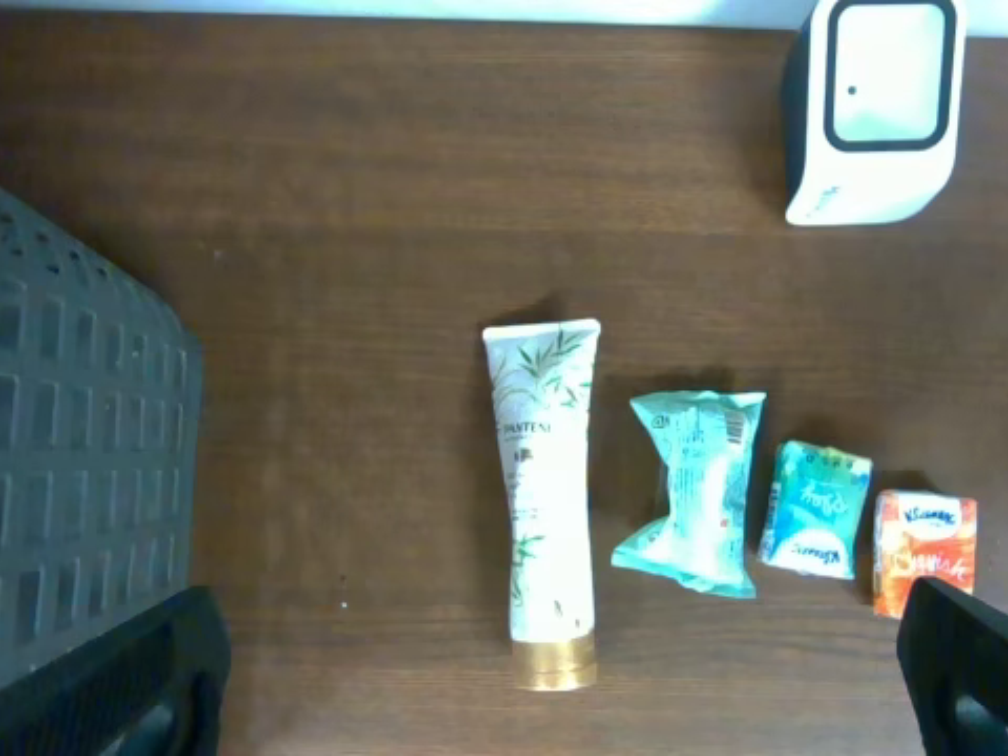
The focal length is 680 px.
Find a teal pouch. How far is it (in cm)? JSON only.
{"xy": [685, 547], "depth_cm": 38.4}
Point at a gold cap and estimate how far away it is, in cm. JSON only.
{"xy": [551, 664], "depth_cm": 37.7}
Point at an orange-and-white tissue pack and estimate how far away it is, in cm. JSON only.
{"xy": [925, 521], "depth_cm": 41.0}
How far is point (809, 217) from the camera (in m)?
0.446
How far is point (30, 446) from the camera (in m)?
0.270
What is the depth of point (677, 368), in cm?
44.4
